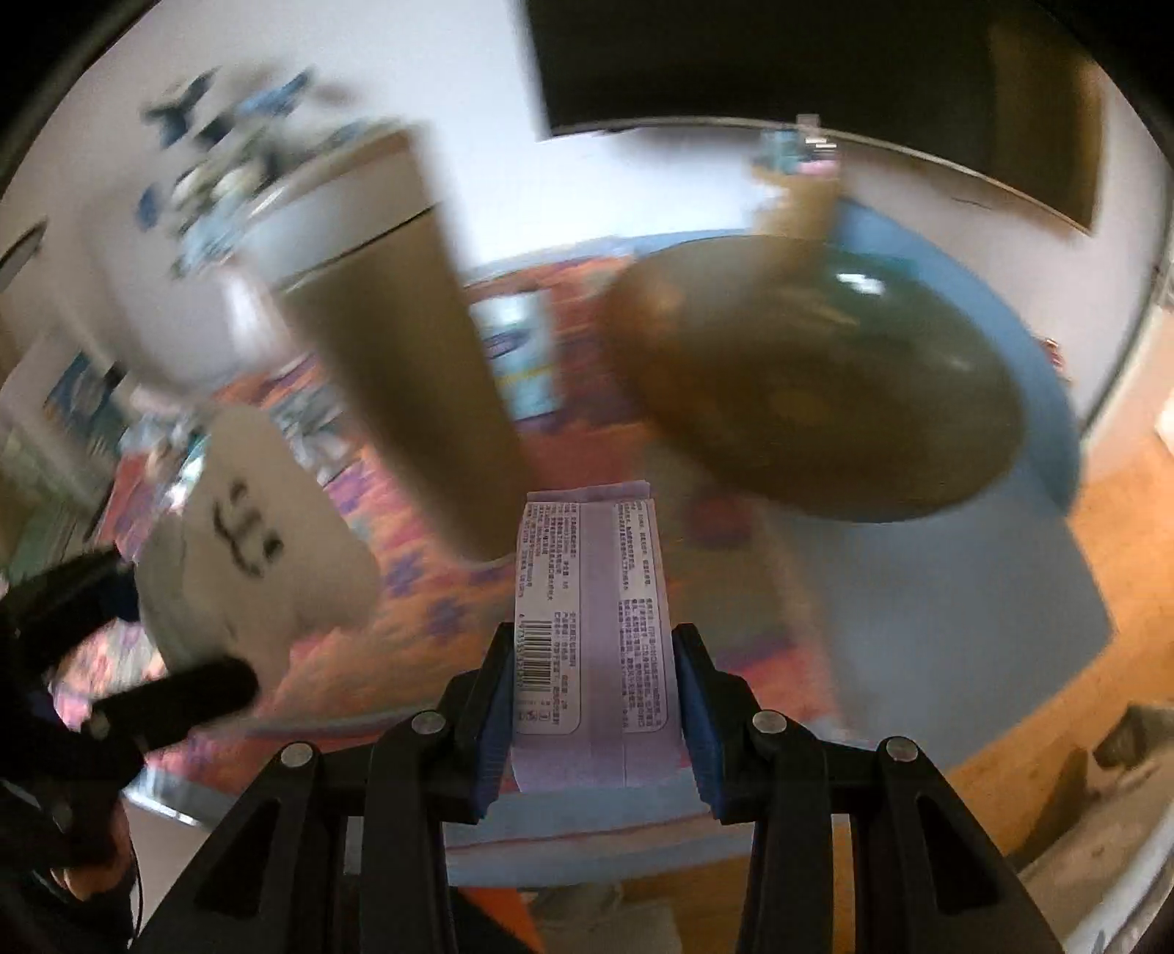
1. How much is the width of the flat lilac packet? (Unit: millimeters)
38
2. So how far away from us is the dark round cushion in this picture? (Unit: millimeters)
276
